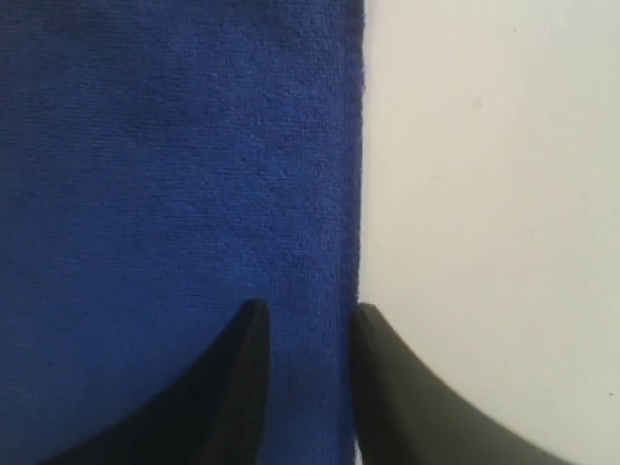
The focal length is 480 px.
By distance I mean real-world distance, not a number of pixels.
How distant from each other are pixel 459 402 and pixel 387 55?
0.333 ft

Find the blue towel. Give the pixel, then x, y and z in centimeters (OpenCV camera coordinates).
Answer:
[175, 145], at (-3.8, -1.9, 13.6)

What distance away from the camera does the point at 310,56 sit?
13.7 cm

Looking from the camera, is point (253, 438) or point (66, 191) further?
point (66, 191)

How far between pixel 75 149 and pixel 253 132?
0.163 feet

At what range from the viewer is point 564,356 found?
0.495 feet

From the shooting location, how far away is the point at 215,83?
135 mm

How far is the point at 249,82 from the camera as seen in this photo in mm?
135

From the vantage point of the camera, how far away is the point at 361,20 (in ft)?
0.462

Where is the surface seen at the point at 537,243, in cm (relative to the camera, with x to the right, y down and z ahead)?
(7.0, 0.9, 14.8)

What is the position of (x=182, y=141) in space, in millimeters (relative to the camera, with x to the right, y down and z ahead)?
(-36, -20, 136)

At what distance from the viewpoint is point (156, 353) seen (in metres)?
0.138

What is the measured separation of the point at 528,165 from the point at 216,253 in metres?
0.097

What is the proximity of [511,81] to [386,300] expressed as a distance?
0.076 m

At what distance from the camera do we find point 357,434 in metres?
0.104

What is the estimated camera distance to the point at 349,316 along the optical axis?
0.456 ft

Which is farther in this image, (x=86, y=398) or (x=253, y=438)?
(x=86, y=398)
